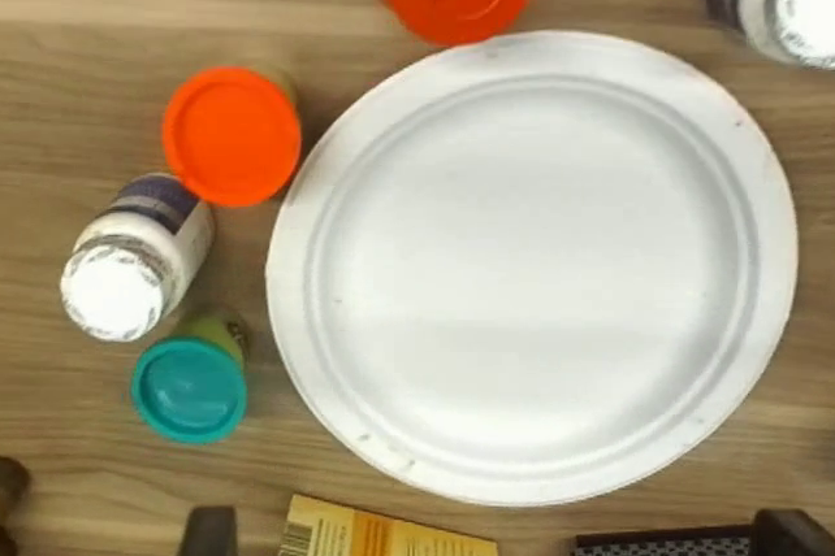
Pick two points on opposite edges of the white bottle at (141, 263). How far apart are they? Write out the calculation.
True span ≈ 4.4 cm
Edges: (95, 220), (180, 300)
Span in the image = √((180 - 95)² + (300 - 220)²) = 117 px
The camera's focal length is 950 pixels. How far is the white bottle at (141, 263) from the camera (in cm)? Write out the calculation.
Distance = focal length · true span / span in the image = 950 · 4.4 / 117 = 35.7 cm
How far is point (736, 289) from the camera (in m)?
0.40
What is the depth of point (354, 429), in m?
0.46
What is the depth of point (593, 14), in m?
0.37
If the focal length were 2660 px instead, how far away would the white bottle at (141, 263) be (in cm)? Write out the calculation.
Distance = focal length · true span / span in the image = 2660 · 4.4 / 117 = 100.0 cm
